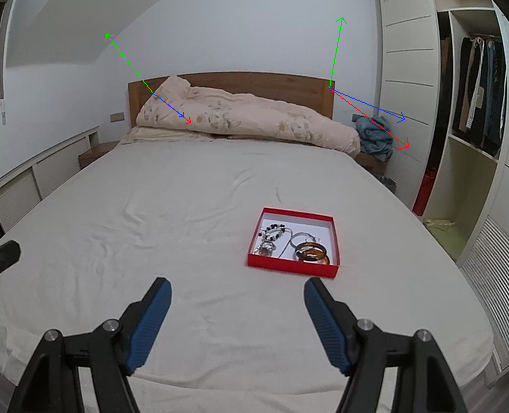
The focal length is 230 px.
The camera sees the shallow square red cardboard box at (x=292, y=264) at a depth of 0.45 m.
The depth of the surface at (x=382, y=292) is 0.41 m.
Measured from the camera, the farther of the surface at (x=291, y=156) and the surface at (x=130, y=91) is the surface at (x=130, y=91).
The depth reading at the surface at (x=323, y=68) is 1.61 m.
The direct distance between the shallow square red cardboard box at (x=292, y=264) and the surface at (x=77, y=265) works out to 0.52 m.
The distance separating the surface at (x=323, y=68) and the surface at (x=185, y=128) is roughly 1.27 m.
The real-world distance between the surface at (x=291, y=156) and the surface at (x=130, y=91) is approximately 1.55 m.
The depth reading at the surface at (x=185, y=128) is 1.44 m.
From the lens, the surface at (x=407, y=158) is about 1.39 m away.
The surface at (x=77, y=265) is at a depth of 0.41 m.
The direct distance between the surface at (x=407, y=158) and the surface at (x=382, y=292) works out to 1.44 m.
